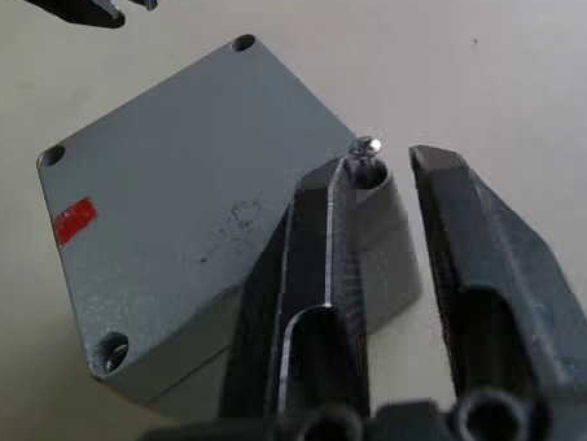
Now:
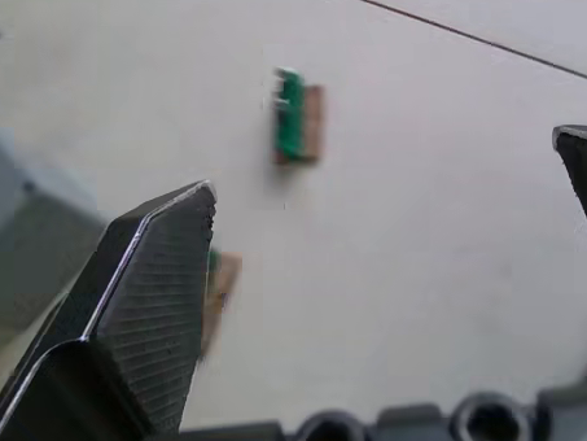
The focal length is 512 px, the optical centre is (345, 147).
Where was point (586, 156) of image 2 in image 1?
on the gripper
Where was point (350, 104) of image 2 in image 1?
out of view
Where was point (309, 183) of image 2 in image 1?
out of view
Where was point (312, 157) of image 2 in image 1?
out of view
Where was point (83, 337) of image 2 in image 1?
on the gripper
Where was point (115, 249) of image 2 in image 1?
on the gripper
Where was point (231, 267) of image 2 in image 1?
out of view
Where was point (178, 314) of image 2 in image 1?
on the gripper
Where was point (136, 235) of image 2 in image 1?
on the gripper
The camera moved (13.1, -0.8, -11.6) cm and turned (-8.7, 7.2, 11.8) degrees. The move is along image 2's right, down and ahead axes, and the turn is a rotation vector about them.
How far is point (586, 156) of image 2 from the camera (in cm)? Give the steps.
Match in image 1: it moves with the camera, so can't triangulate
Depth by eye ~ 9.1 cm
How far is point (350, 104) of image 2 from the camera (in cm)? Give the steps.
Match in image 1: out of view, so can't triangulate
Depth by eye ~ 25.2 cm
